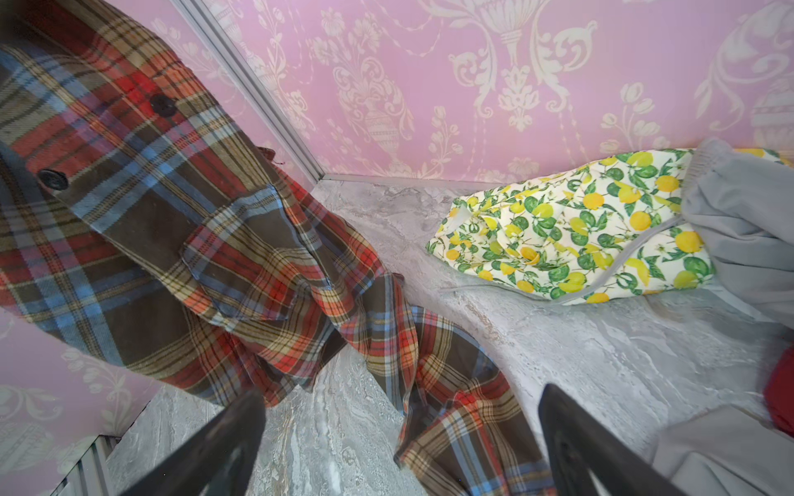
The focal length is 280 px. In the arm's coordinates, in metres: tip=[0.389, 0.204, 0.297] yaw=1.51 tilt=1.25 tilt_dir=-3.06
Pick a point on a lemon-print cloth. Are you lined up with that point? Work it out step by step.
Lemon-print cloth: pixel (583, 234)
Where the gripper would land if lowered straight down: (498, 477)
Gap right in the picture ≈ 0.160 m
Gap up in the picture ≈ 0.211 m
Picture right, in the arm's axes = (cos(yaw), sin(yaw)) = (cos(1.51), sin(1.51)) = (0.061, 0.998)
Picture up, in the arm's axes = (-sin(yaw), cos(yaw)) = (-0.998, 0.061)
Move = gap right × picture right + gap up × picture up = 0.160 × (0.061, 0.998) + 0.211 × (-0.998, 0.061) = (-0.201, 0.173) m
Goal = tip + move = (0.389, 0.204) + (-0.201, 0.173) = (0.188, 0.377) m
Distance to move = √((-0.201)² + 0.173²) = 0.265 m
Lined up (within 0.02 m)? 0.265 ≥ 0.02, so no
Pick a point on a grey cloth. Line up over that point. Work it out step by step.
Grey cloth: pixel (721, 455)
Where the gripper would land if lowered straight down: (498, 477)
Gap right in the picture ≈ 0.176 m
Gap up in the picture ≈ 0.005 m
Picture right, in the arm's axes = (cos(yaw), sin(yaw)) = (cos(1.51), sin(1.51)) = (0.061, 0.998)
Picture up, in the arm's axes = (-sin(yaw), cos(yaw)) = (-0.998, 0.061)
Move = gap right × picture right + gap up × picture up = 0.176 × (0.061, 0.998) + 0.005 × (-0.998, 0.061) = (0.006, 0.176) m
Goal = tip + move = (0.389, 0.204) + (0.006, 0.176) = (0.395, 0.380) m
Distance to move = √(0.006² + 0.176²) = 0.176 m
Lined up already (within 0.02 m)? 0.176 ≥ 0.02, so no
